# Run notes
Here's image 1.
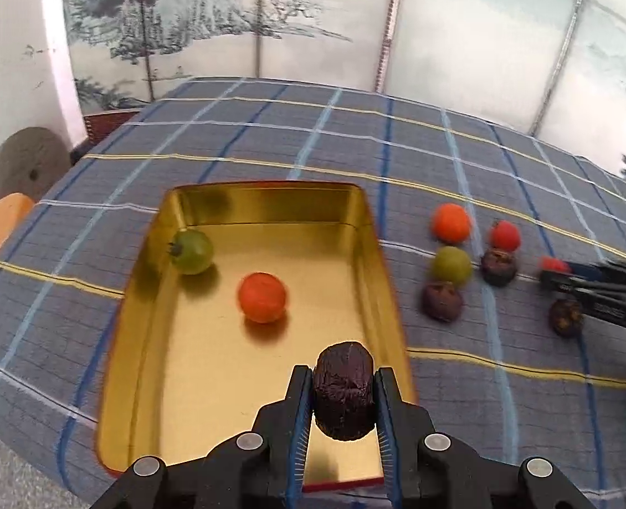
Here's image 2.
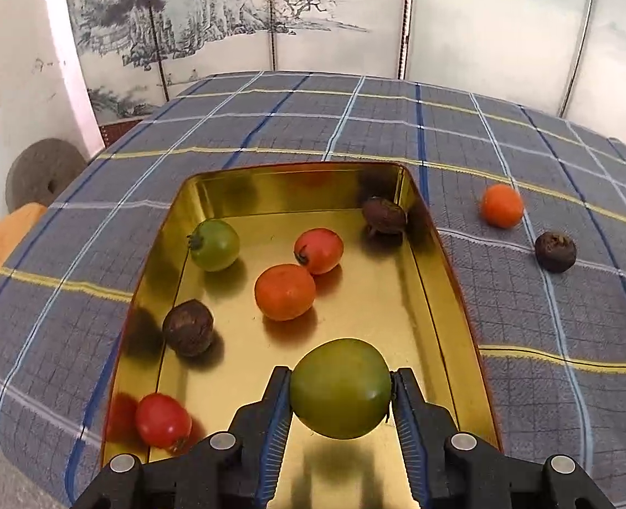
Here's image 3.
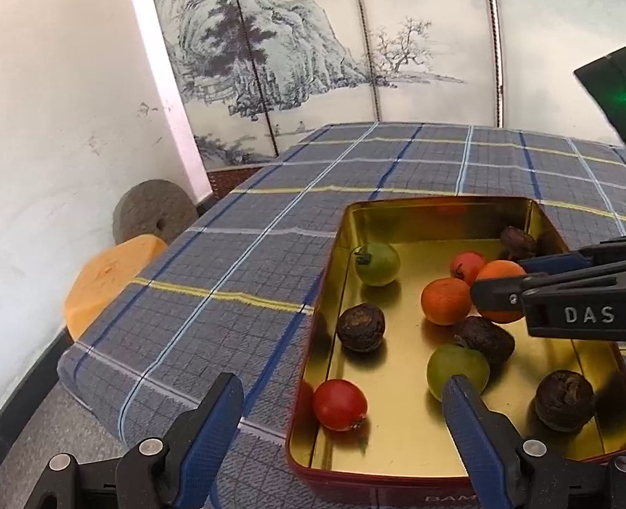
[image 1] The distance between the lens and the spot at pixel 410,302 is 11 in.
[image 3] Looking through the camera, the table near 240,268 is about 14 in away.
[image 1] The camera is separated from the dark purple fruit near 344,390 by 4 in.
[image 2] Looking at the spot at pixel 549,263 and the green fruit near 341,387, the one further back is the spot at pixel 549,263.
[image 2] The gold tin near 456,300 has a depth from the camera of 7 in.
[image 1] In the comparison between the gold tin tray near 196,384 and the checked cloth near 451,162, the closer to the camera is the gold tin tray.
